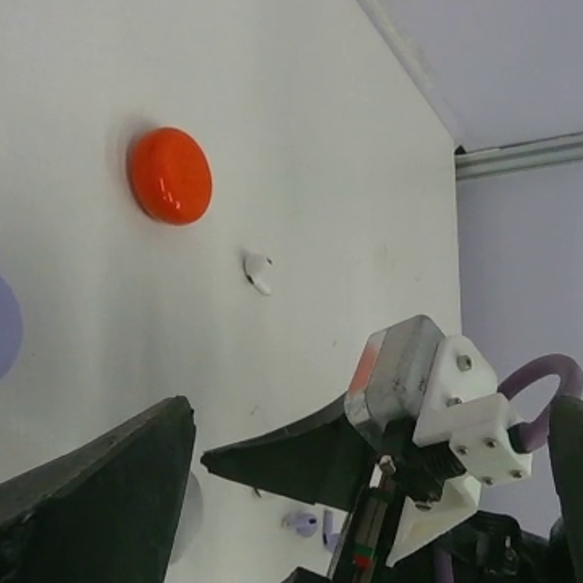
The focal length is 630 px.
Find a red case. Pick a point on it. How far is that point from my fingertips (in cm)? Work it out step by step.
Where the fingertips would meet: at (368, 406), depth ≈ 14.9 cm
Red case: at (170, 176), depth ≈ 30.8 cm
Forward = object depth - fingertip depth = 30.8 - 14.9 = 15.9 cm
Right of the fingertips ≈ -9.9 cm
Down from the fingertips ≈ -9.2 cm
Distance = √(forward² + right² + down²) = √(15.9² + (-9.9)² + (-9.2)²) = 20.9 cm
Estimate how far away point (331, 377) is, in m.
0.496
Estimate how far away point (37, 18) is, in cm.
26.4
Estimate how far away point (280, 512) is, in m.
0.412
